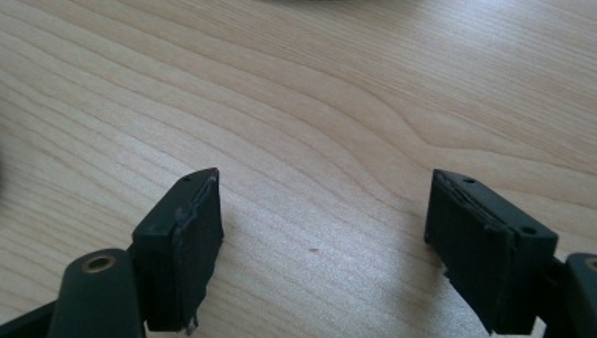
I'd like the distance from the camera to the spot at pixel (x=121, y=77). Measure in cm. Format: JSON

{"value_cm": 13.6}

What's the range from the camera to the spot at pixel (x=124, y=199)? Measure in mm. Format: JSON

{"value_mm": 112}

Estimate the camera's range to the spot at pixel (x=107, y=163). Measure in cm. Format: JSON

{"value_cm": 11.9}

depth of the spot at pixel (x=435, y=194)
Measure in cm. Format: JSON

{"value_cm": 8.8}

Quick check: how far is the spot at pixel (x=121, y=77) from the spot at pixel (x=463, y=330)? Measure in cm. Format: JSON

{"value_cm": 15.0}

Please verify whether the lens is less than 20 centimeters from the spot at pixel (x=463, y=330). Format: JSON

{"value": true}

